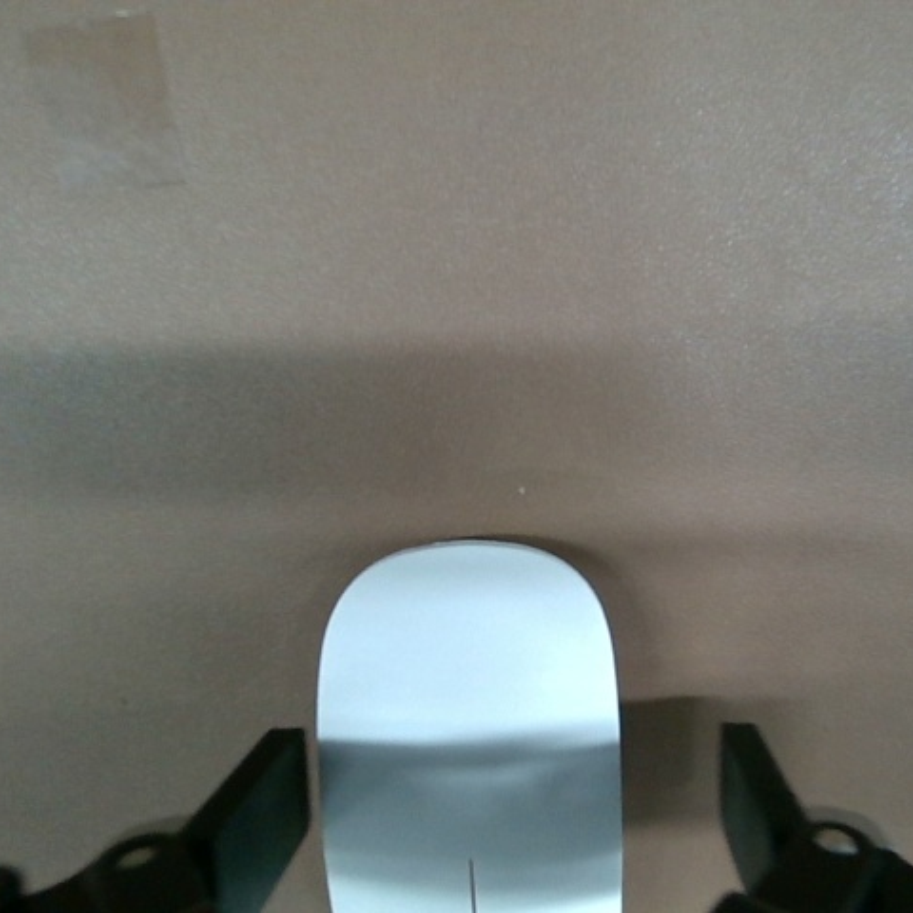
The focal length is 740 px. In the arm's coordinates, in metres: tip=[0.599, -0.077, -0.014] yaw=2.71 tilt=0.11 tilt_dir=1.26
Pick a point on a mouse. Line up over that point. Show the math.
Mouse: at (468, 733)
Going straight down, the gripper lands at: (516, 743)
Offset right in the picture ~ -0.008 m
Offset up in the picture ~ 0.016 m
Picture right, in the arm's axes = (cos(yaw), sin(yaw)) = (cos(2.71), sin(2.71)) = (-0.908, 0.418)
Picture up, in the arm's axes = (-sin(yaw), cos(yaw)) = (-0.418, -0.908)
Move = offset right * picture right + offset up * picture up = -0.008 * (-0.908, 0.418) + 0.016 * (-0.418, -0.908) = (0.001, -0.018) m
Goal = tip + move = (0.599, -0.077) + (0.001, -0.018) = (0.600, -0.095) m
Length of the move = sqrt(0.001**2 + (-0.018)**2) = 0.018 m
Lined up already (within 0.02 m)? 0.018 < 0.02, so yes
